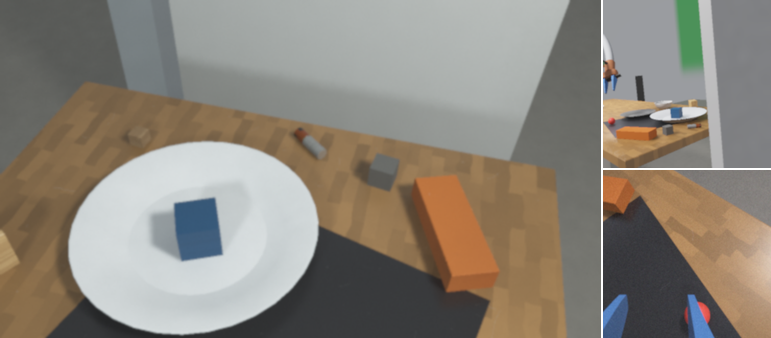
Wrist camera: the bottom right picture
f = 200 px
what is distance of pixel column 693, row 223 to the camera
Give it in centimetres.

30.3cm

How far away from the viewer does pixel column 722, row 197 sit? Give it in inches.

50.0in

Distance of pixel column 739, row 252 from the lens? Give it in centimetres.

27.1cm

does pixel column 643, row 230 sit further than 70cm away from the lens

no

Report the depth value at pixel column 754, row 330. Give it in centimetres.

23.1cm

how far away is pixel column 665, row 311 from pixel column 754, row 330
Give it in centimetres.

11.0cm

